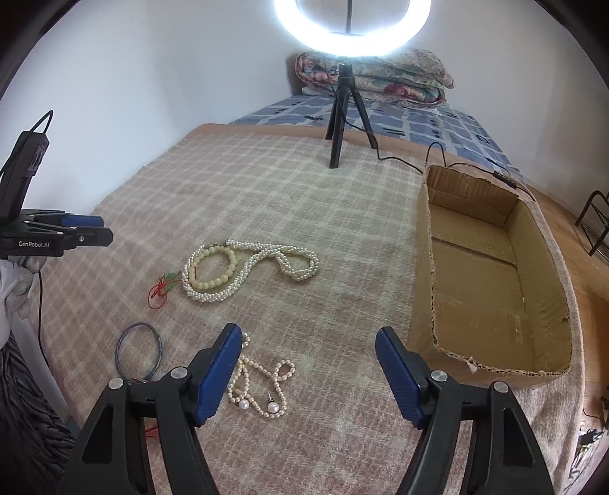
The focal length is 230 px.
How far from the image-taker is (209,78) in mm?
536

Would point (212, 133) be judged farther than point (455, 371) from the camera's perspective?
Yes

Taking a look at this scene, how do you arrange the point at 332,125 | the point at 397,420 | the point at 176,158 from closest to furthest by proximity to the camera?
the point at 397,420 < the point at 332,125 < the point at 176,158

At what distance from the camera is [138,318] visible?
21.3 cm

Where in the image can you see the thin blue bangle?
[139, 352]

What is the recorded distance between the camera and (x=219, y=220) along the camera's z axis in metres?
0.304

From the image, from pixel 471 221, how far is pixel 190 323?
0.378 meters

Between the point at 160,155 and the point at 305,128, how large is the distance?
41.5 centimetres

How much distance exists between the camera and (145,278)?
246 mm

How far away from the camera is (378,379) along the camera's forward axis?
168 mm

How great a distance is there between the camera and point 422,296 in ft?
0.553

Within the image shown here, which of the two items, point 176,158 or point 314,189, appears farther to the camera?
point 176,158

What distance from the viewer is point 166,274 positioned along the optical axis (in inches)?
9.76

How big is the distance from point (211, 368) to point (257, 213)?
0.259 meters

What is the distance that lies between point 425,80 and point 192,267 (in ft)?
3.736

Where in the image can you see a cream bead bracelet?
(213,267)

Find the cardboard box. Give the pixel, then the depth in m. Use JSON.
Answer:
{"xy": [491, 274], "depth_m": 0.217}

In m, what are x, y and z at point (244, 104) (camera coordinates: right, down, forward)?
(-0.242, -0.632, 0.747)

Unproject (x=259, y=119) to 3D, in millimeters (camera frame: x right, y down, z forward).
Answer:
(-157, -489, 671)

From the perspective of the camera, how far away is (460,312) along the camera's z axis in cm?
19.1
